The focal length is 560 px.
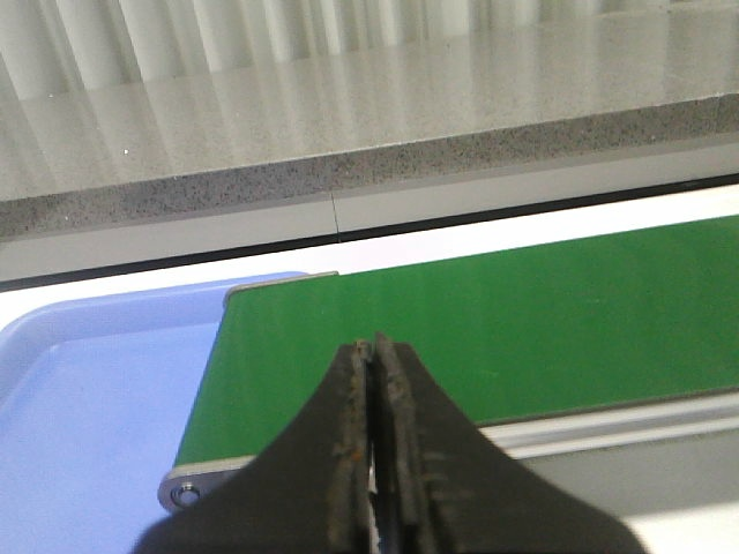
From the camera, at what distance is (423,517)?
6.7 cm

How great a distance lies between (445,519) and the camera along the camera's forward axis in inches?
2.39

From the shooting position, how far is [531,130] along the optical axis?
53.4 cm

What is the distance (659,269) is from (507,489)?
305mm

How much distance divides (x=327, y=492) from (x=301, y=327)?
0.272 metres

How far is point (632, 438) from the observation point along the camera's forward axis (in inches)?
9.81

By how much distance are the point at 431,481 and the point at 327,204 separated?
507 mm

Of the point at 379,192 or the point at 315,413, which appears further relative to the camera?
the point at 379,192

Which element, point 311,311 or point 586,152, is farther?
point 586,152

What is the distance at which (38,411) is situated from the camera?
1.320 ft

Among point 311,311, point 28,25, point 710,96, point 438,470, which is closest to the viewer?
point 438,470

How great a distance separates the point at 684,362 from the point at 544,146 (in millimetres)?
321

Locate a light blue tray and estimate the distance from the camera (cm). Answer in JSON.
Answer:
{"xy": [81, 392], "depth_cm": 41.4}

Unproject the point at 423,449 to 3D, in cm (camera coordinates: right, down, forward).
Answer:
(0.7, 2.6, 7.6)

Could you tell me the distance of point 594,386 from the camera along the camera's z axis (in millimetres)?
257

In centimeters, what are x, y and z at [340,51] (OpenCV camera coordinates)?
(-5.7, -37.6, 106.7)

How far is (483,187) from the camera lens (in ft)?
1.858

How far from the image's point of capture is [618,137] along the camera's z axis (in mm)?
544
